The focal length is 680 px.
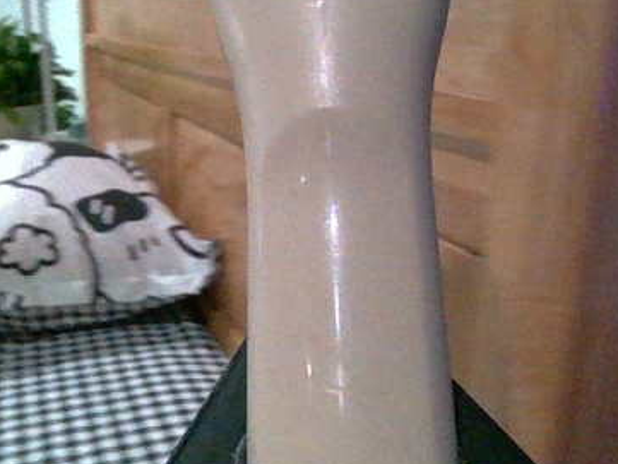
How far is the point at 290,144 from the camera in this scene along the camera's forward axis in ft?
0.271

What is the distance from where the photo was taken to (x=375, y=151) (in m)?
0.081

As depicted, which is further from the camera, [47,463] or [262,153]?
[47,463]

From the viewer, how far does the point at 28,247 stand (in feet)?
2.257

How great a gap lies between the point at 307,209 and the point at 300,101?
14 mm

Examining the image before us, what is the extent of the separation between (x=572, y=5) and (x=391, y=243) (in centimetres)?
22.5

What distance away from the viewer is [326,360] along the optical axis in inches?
2.88

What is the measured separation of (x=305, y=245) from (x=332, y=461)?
0.023m

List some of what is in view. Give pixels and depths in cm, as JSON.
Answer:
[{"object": "pale handle", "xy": [331, 132], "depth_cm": 8.1}]

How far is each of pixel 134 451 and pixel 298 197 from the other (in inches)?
20.77

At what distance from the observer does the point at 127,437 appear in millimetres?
574

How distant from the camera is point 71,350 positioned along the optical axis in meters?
0.734

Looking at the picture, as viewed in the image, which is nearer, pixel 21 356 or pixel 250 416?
pixel 250 416

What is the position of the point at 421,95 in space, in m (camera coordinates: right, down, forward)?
(0.014, -0.017, 0.087)

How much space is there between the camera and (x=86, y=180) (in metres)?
0.778

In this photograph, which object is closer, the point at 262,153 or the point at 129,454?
the point at 262,153

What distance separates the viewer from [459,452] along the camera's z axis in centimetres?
7.6

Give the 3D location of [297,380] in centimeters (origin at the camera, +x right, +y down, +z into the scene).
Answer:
(-0.1, 1.6, 7.4)
